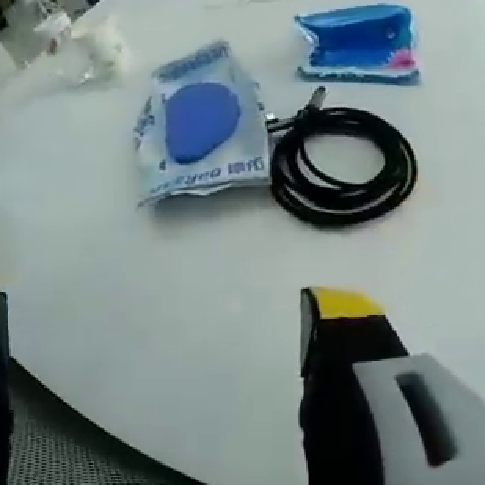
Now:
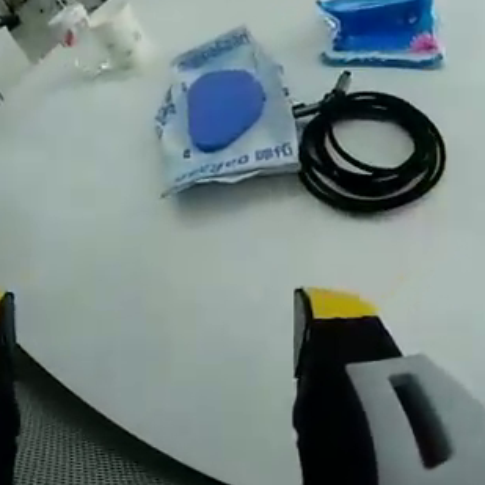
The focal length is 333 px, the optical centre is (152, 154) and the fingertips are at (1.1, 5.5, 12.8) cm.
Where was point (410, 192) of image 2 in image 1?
[381, 205]
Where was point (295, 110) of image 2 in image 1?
[269, 125]
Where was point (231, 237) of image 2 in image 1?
[204, 248]
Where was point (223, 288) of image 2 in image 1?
[197, 297]
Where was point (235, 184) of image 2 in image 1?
[208, 196]
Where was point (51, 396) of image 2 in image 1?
[36, 399]
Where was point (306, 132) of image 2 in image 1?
[279, 147]
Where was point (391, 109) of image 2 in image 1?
[364, 124]
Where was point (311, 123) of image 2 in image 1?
[284, 138]
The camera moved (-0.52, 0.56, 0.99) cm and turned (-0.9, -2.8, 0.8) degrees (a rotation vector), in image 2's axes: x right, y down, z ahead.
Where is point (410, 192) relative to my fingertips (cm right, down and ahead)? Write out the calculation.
Match in image 1: (381, 205)
Lens distortion: too large to triangulate
Depth by eye ≈ 16.0 cm
Right of the camera ≈ 16.1 cm
Down from the camera ≈ 2.4 cm
Offset = (right, down, depth) - fingertips = (16.1, 2.4, 16.0) - (1.1, 5.5, 12.8) = (15.0, -3.1, 3.2) cm
Between the fingers? no
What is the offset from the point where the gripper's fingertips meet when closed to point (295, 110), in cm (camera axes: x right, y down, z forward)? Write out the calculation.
Match in image 1: (269, 125)
Lens distortion: too large to triangulate
Depth by eye ≈ 24.2 cm
Right of the camera ≈ 11.2 cm
Down from the camera ≈ -3.4 cm
Offset = (right, down, depth) - fingertips = (11.2, -3.4, 24.2) - (1.1, 5.5, 12.8) = (10.1, -8.9, 11.4) cm
Between the fingers? no
